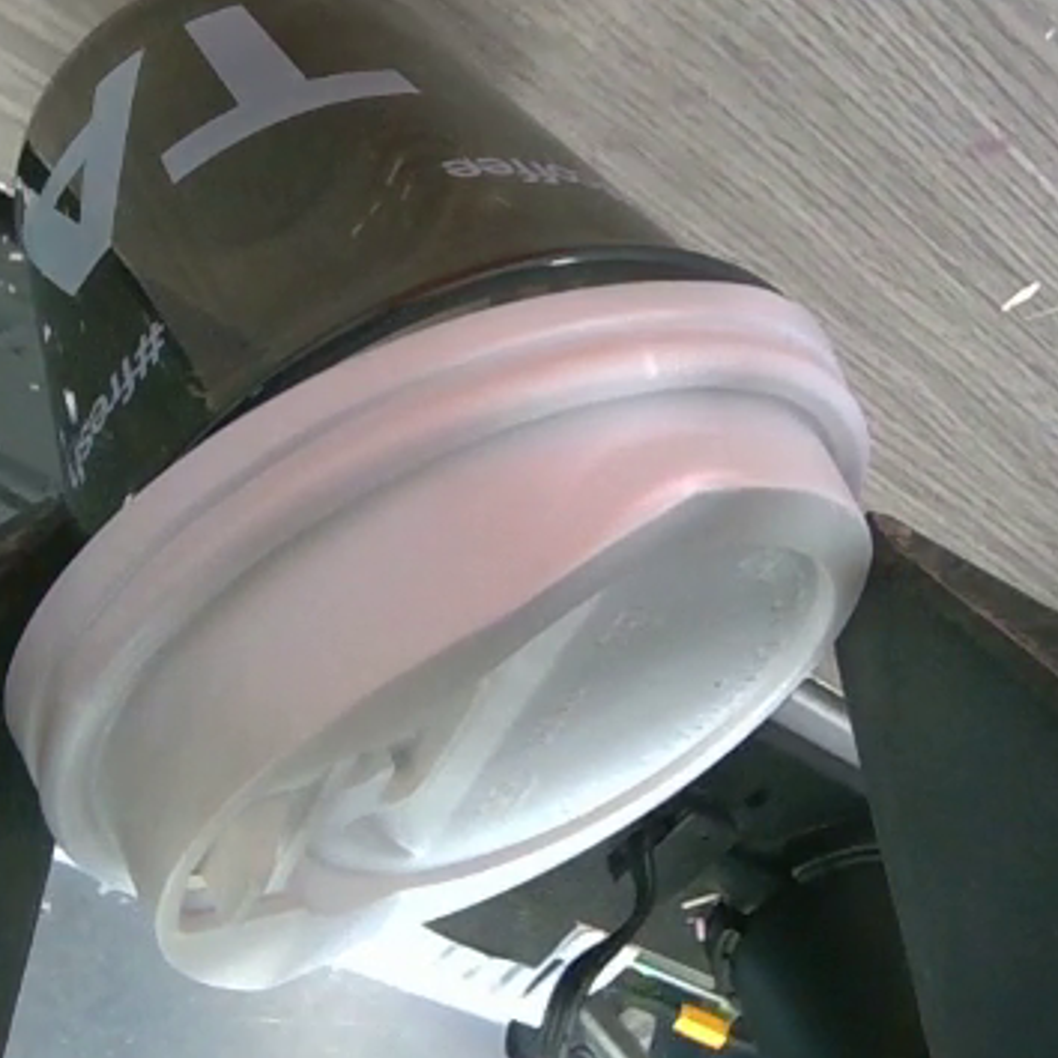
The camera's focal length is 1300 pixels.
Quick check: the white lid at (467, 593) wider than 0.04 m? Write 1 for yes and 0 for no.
1
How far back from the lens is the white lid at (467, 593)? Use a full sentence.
The camera's distance to the white lid at (467, 593) comes out to 0.094 m.
